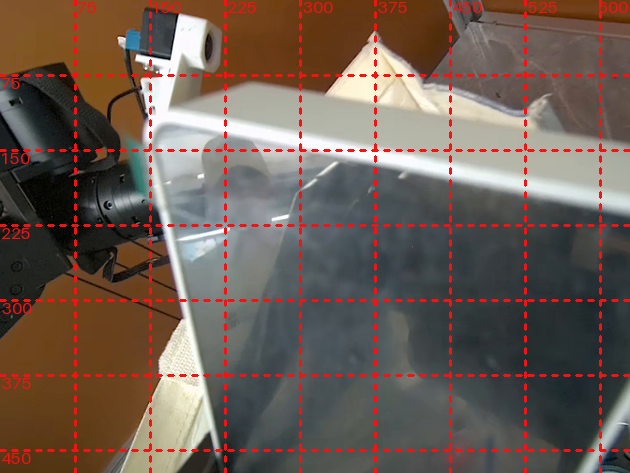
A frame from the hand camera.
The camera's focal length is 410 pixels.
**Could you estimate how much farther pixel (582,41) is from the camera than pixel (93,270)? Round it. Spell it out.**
sixteen centimetres

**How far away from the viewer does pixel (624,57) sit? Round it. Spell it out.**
forty-six centimetres

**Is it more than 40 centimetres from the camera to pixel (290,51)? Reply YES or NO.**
YES

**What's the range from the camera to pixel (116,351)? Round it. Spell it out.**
sixty-six centimetres

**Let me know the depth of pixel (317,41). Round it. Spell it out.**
sixty centimetres

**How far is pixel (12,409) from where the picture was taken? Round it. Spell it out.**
sixty-two centimetres

